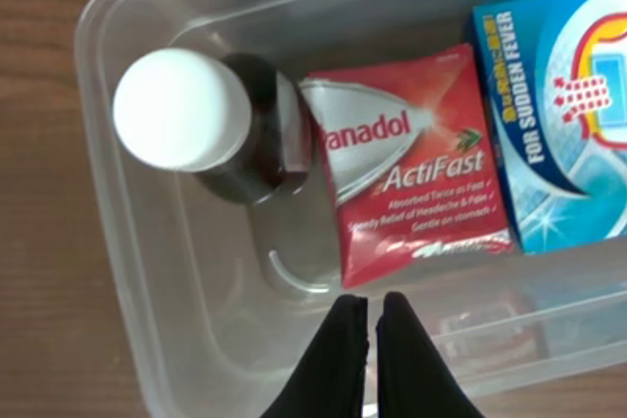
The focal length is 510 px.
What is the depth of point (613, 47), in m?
0.201
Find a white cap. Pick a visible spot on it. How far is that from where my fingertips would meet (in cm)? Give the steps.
Where the fingertips would meet: at (354, 319), depth ≈ 9.5 cm
White cap: at (179, 104), depth ≈ 12.1 cm
Forward = object depth − fingertip depth = 12.1 − 9.5 = 2.6 cm
Right of the fingertips ≈ -4.2 cm
Down from the fingertips ≈ -4.2 cm
Straight-line distance = √(forward² + right² + down²) = √(2.6² + (-4.2)² + (-4.2)²) = 6.5 cm
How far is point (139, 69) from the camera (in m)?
0.119
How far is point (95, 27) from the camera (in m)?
0.141
